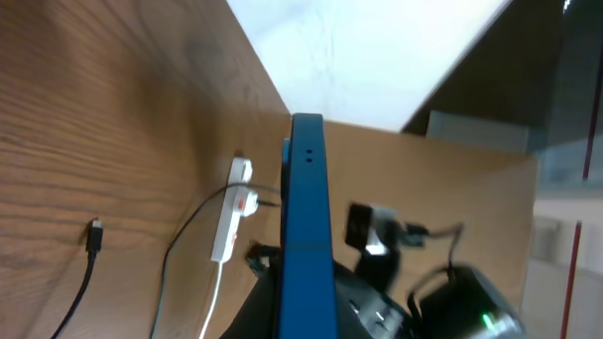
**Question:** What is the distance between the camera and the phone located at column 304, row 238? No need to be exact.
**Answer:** Depth: 79mm.

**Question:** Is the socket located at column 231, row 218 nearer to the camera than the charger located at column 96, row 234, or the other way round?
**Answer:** The charger is closest.

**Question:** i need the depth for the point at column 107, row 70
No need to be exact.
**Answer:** That's 279mm.

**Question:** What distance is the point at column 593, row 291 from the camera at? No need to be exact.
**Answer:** Maybe 2629mm.

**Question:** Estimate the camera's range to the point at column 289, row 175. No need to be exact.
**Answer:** About 97mm.

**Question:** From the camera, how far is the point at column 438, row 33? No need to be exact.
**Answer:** It's 463mm away.

